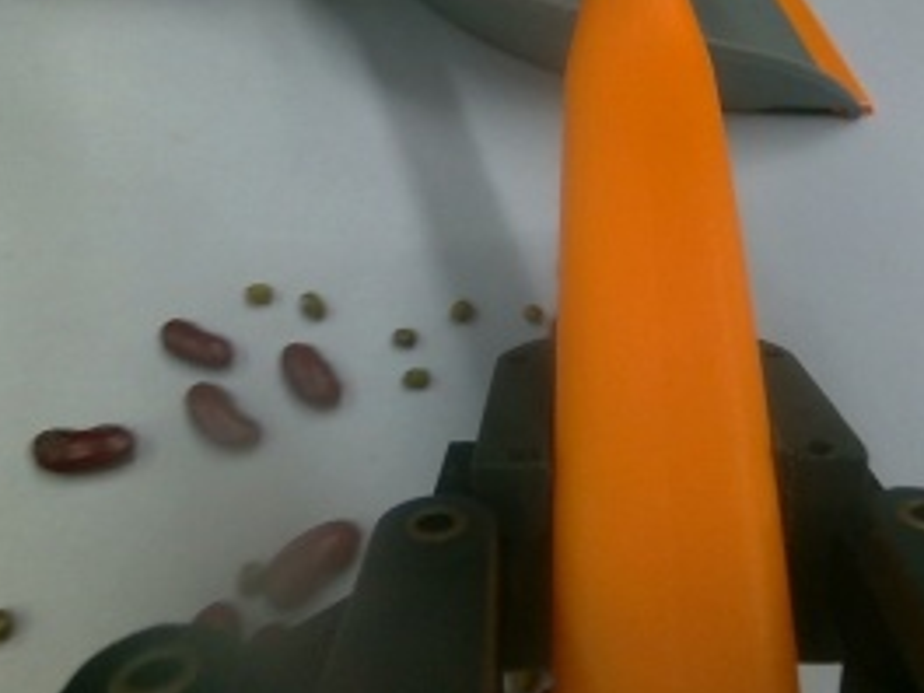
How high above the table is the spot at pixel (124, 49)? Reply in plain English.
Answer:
It's 0.0cm up.
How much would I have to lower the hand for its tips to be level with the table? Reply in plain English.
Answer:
I'd estimate 3.7cm.
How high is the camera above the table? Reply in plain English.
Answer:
The camera is at 13.2cm.
